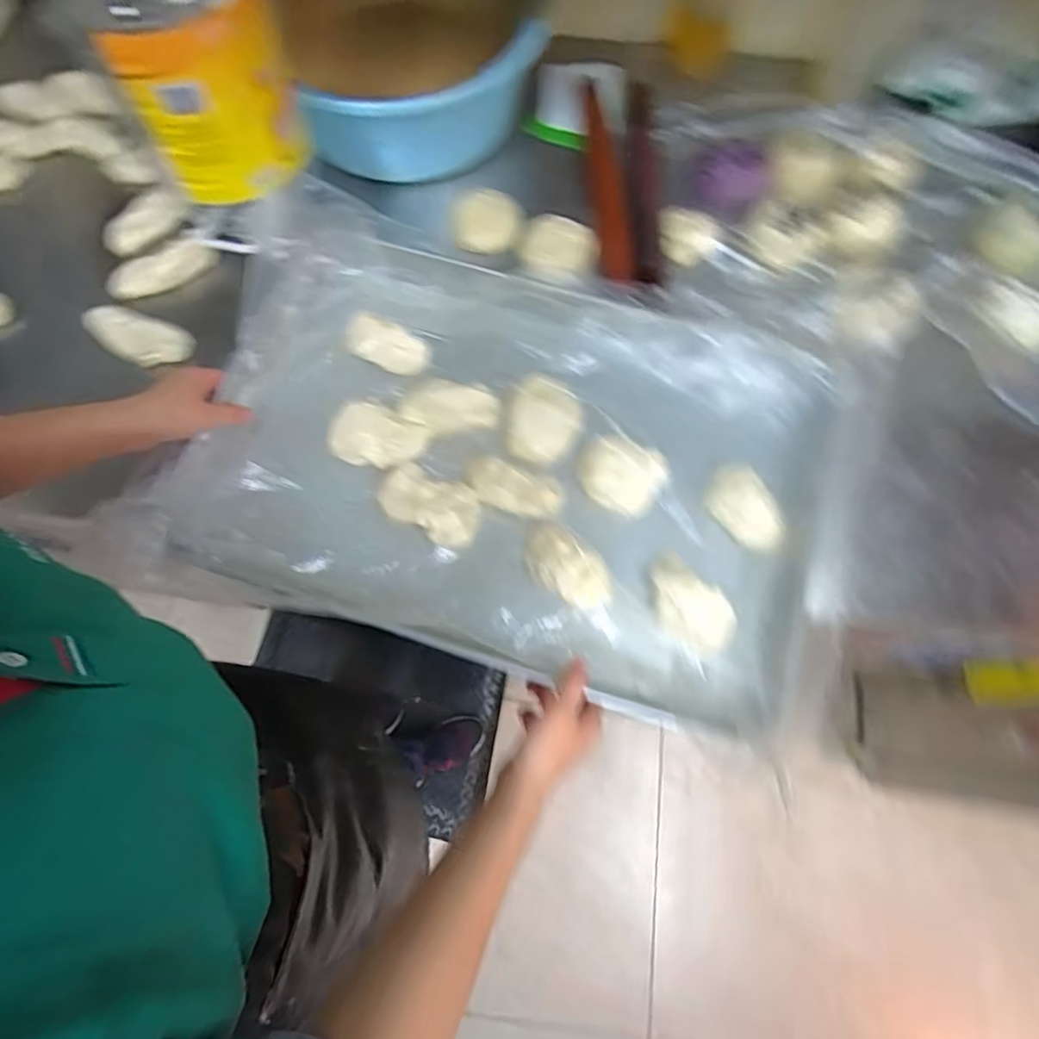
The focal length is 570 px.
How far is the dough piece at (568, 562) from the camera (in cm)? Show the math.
Endpoints: (528, 537), (610, 599)
Actual span ≈ 9.8 cm
Span in the image = √((610 − 528)² + (599 − 537)²) = 103 px
Distance = focal length × actual span ÷ span in the image = 570 × 9.8 ÷ 103 = 54.2 cm
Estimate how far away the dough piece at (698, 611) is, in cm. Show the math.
Endpoints: (649, 574), (733, 635)
Actual span ≈ 9.5 cm
Span in the image = √((733 − 649)² + (635 − 574)²) = 104 px
Distance = focal length × actual span ÷ span in the image = 570 × 9.5 ÷ 104 = 52.1 cm
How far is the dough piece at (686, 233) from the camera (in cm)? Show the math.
Endpoints: (660, 233), (721, 233)
Actual span ≈ 7.2 cm
Span in the image = 721 − 660 = 61 px
Distance = focal length × actual span ÷ span in the image = 570 × 7.2 ÷ 61 = 67.3 cm
